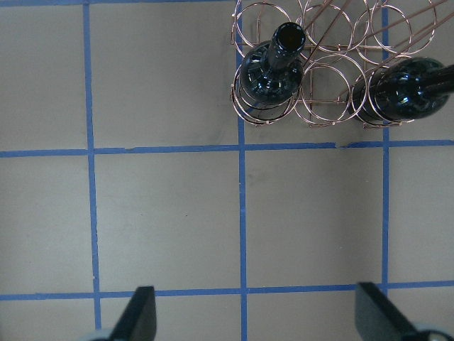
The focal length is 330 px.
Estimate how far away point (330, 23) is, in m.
0.523
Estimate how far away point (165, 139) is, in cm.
53.1
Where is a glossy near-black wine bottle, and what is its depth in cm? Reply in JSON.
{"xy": [413, 89], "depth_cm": 35.9}
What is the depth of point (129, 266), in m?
0.543
